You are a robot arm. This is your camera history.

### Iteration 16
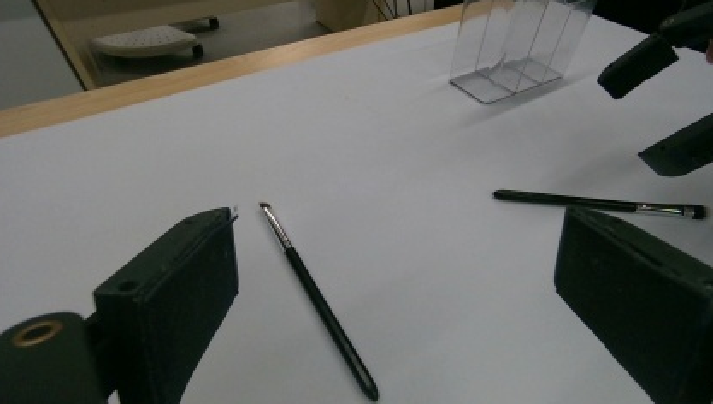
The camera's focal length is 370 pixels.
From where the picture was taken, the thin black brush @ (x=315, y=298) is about 215 mm away.

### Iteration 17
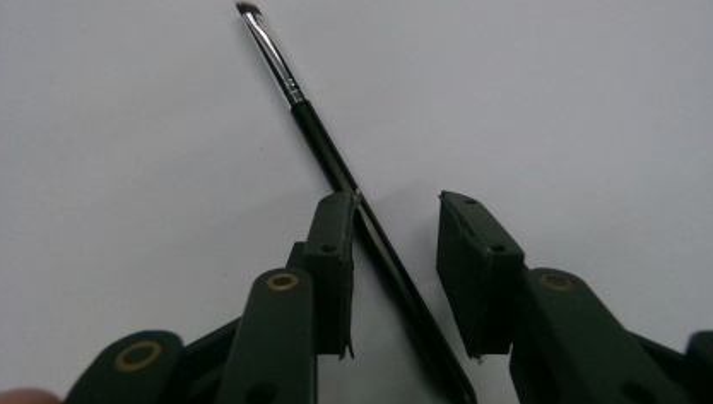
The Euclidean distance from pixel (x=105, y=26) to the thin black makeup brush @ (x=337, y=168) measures 106 mm.
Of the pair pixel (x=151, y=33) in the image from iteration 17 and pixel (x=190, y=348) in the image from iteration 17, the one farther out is pixel (x=151, y=33) in the image from iteration 17.
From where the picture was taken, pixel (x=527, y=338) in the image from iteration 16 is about 204 mm away.

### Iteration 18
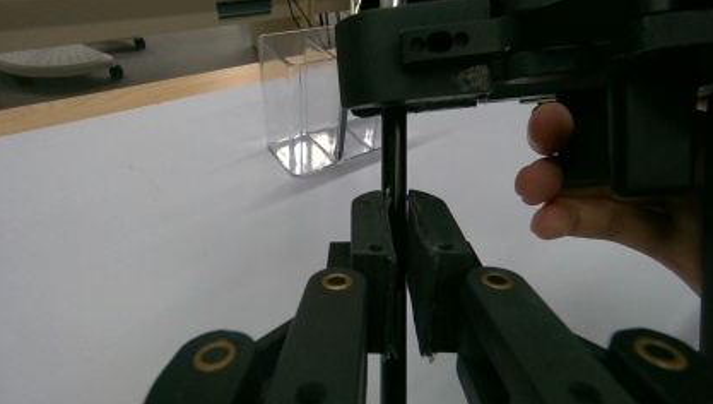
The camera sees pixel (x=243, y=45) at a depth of 1980 mm.
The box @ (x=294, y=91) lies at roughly 267 mm from the camera.
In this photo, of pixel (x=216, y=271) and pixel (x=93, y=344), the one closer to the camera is pixel (x=93, y=344).
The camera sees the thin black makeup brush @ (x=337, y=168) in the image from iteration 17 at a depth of 116 mm.
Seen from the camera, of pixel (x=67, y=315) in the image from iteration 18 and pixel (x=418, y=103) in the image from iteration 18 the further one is pixel (x=67, y=315) in the image from iteration 18.
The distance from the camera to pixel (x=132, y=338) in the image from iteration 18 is 207 mm.
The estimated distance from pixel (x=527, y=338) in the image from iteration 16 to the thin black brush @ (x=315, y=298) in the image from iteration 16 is 120 mm.
